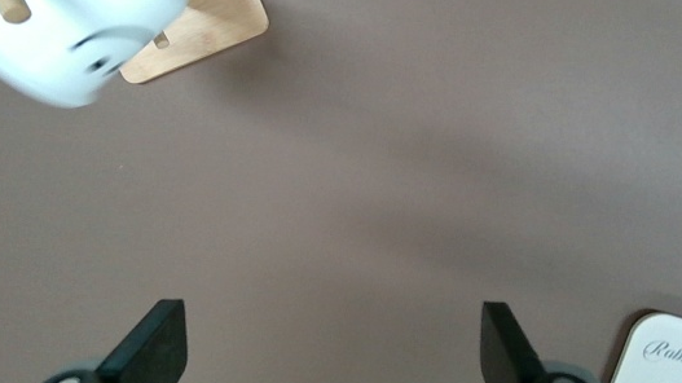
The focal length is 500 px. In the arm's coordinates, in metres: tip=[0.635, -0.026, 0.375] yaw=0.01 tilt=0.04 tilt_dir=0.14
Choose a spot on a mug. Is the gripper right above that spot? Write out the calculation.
Mug: at (57, 4)
Going straight down, the gripper lands at: (341, 167)
Error right in the image ≈ -0.128 m
Error up in the image ≈ 0.121 m
Image right, in the arm's axes = (cos(yaw), sin(yaw)) = (cos(0.01), sin(0.01)) = (1.000, 0.010)
Image up, in the arm's axes = (-sin(yaw), cos(yaw)) = (-0.010, 1.000)
Move = error right * image right + error up * image up = -0.128 * (1.000, 0.010) + 0.121 * (-0.010, 1.000) = (-0.129, 0.120) m
Target = tip + move = (0.635, -0.026) + (-0.129, 0.120) = (0.506, 0.094) m
Length of the move = sqrt((-0.129)^2 + 0.120^2) = 0.176 m
Lined up (within 0.02 m)? 0.176 >= 0.02, so no
